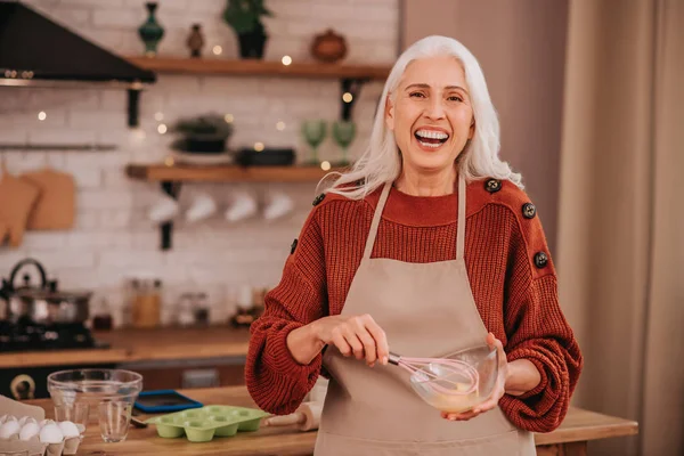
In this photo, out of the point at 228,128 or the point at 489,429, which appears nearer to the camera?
the point at 489,429

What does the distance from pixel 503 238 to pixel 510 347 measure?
9.0 inches

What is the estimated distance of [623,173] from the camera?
409cm

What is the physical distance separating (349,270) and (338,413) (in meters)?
0.30

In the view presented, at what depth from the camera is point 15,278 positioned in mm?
4578

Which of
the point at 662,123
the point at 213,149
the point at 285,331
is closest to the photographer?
the point at 285,331

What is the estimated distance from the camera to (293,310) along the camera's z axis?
2.18 m

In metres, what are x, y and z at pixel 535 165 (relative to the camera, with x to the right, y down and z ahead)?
(0.88, -0.28, 4.77)

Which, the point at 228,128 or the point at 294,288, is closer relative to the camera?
the point at 294,288

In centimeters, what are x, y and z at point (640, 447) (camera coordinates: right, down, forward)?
(114, 84, 401)

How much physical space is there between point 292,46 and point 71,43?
3.77 ft

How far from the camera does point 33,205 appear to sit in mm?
4566

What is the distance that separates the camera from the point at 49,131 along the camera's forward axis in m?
4.59

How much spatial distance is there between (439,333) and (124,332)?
2.69 metres

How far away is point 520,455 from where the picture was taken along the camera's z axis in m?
2.21

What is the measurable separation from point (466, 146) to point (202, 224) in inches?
106

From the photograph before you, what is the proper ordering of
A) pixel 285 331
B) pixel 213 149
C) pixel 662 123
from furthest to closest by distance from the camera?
pixel 213 149 > pixel 662 123 > pixel 285 331

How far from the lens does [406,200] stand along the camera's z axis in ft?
7.50

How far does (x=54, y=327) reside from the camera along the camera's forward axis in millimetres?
4129

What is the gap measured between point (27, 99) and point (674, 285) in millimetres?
2786

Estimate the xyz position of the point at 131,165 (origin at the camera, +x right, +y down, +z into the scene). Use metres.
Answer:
(-0.93, -0.27, 4.65)

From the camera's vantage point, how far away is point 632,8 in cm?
405
